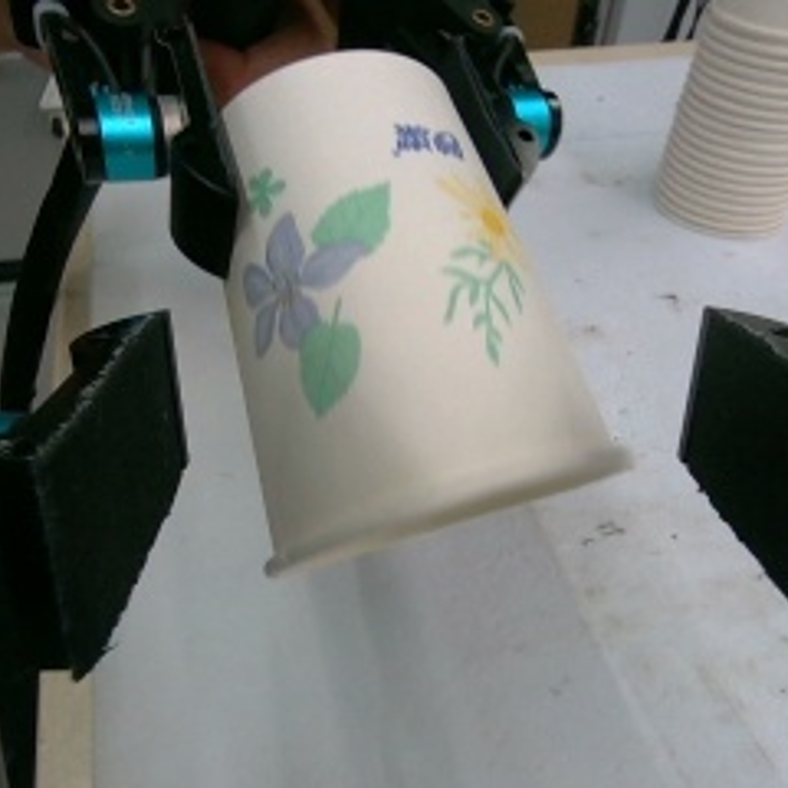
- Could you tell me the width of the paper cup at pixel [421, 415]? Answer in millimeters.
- 50 millimeters
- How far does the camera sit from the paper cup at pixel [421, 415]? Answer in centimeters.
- 9.7 centimeters
